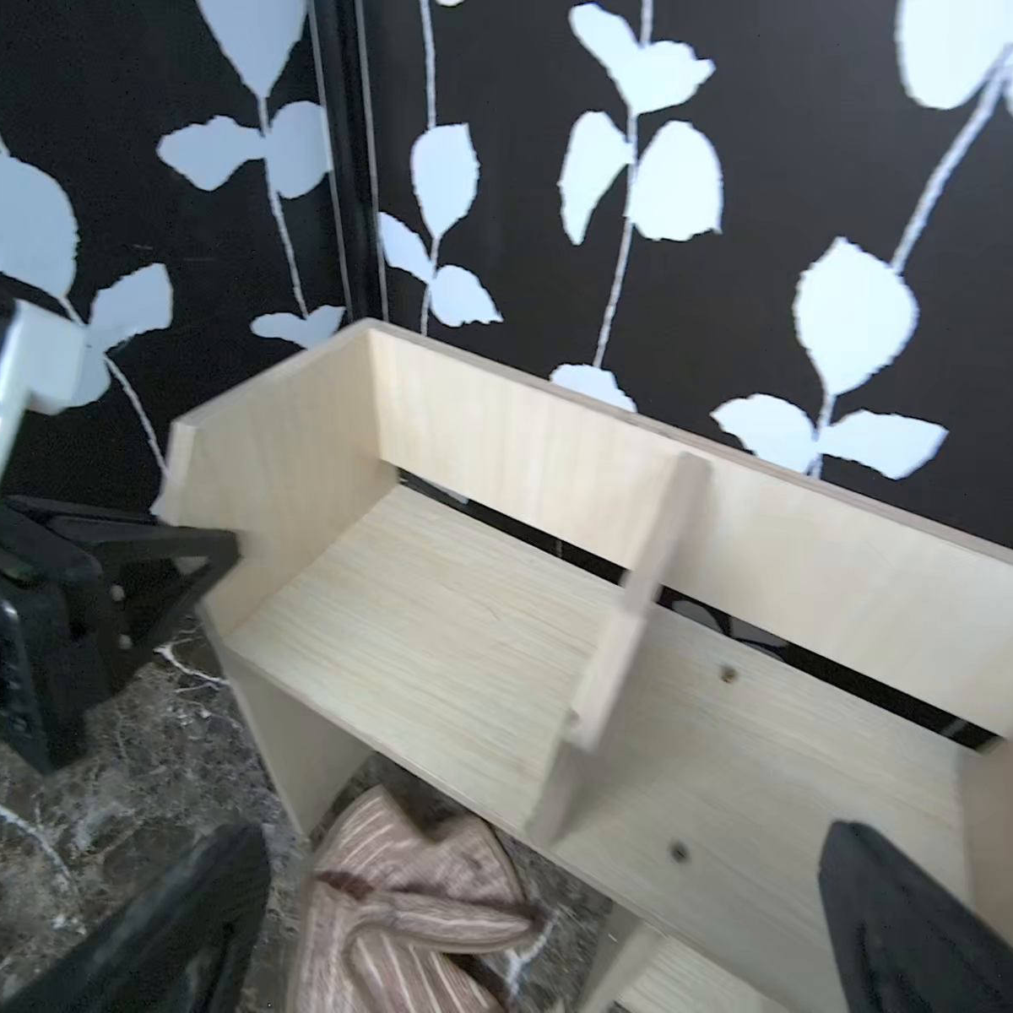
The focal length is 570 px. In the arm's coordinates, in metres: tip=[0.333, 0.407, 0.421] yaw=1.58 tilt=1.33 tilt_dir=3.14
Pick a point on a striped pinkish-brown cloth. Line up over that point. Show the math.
Striped pinkish-brown cloth: pixel (411, 898)
Spot straight below the gripper: below the picture
Gap right in the picture ≈ -0.072 m
Gap up in the picture ≈ 0.118 m
Picture right, in the arm's axes = (cos(yaw), sin(yaw)) = (cos(1.58), sin(1.58)) = (-0.009, 1.000)
Picture up, in the arm's axes = (-sin(yaw), cos(yaw)) = (-1.000, -0.009)
Move = gap right × picture right + gap up × picture up = -0.072 × (-0.009, 1.000) + 0.118 × (-1.000, -0.009) = (-0.117, -0.073) m
Goal = tip + move = (0.333, 0.407) + (-0.117, -0.073) = (0.216, 0.334) m
Length of the move = √((-0.117)² + (-0.073)²) = 0.138 m
Already lined up (within 0.02 m)? 0.138 ≥ 0.02, so no
